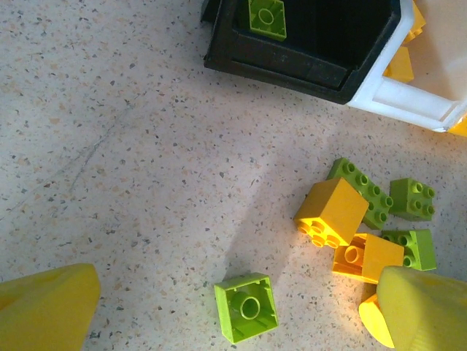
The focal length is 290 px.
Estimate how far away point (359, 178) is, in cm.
23.5
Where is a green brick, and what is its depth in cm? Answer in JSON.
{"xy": [412, 197], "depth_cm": 24.8}
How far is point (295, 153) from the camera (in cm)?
23.3
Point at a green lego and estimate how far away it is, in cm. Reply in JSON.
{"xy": [244, 297], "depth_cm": 17.2}
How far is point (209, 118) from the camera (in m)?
0.209
